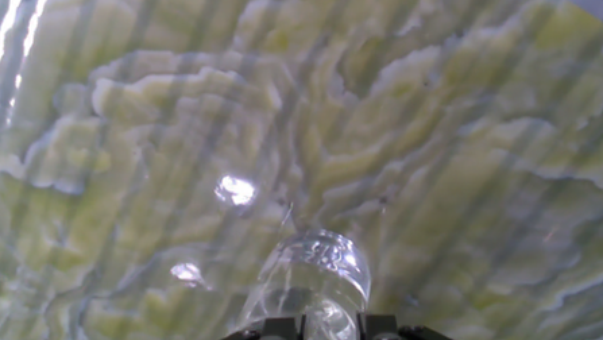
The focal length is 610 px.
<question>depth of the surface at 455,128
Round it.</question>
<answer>Close to 17 inches.</answer>
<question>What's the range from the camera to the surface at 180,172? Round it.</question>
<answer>About 19 inches from the camera.</answer>
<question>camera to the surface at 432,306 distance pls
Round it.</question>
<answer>The depth is 19 inches.</answer>
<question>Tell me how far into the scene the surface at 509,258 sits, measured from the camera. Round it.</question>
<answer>Maybe 18 inches.</answer>
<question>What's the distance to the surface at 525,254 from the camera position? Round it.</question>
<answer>Roughly 18 inches from the viewpoint.</answer>
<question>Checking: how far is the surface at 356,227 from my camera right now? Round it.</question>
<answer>About 19 inches from the camera.</answer>
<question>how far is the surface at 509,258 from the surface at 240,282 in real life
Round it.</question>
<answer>Around 9 inches.</answer>
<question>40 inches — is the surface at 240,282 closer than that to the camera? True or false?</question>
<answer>true</answer>
